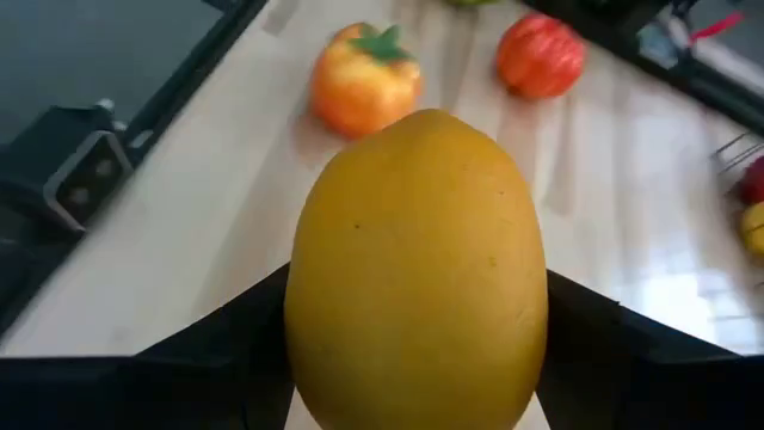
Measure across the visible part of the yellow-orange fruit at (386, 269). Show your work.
True span ≈ 5.0 cm
Edge pixels: (290, 269), (544, 269)
Apparent span = 544 − 290 = 254 px
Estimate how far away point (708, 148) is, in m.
0.471
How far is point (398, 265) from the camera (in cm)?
6.6
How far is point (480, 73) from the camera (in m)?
0.386
